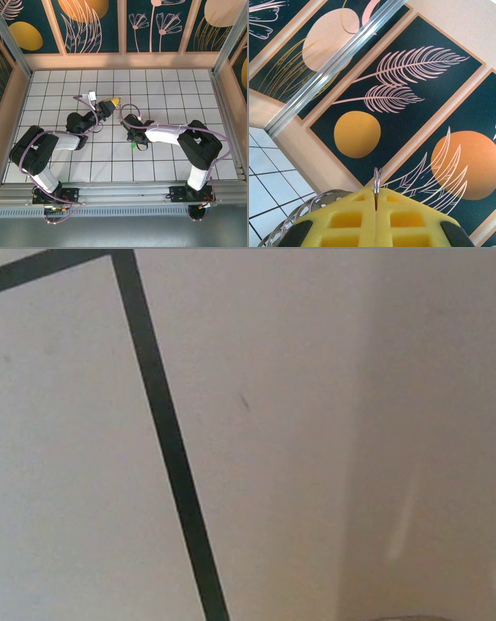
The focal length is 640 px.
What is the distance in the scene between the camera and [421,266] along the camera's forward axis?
8.8 centimetres

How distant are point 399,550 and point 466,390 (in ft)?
0.082

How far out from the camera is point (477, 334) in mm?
86

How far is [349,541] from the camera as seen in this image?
0.093 m

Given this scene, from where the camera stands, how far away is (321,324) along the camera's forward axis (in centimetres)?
9.3

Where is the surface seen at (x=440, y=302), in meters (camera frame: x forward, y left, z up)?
(0.087, -0.027, 0.019)

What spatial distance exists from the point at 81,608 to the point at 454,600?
6.1 cm

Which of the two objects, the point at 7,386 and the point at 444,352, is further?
the point at 7,386

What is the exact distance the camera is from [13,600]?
0.113 metres

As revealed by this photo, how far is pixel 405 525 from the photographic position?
0.091 m

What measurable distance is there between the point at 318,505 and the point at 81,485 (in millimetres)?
39

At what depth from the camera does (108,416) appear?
10.5 cm

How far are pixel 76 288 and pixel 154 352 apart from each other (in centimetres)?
1.7

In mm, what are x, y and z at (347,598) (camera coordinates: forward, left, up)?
(94, -15, -25)

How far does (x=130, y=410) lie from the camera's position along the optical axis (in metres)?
0.103

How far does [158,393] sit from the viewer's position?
0.102m

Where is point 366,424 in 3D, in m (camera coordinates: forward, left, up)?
(0.092, -0.017, 0.002)

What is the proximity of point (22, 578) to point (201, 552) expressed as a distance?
1.29 inches

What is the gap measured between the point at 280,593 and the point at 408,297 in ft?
0.158

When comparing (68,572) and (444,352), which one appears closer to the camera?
(444,352)
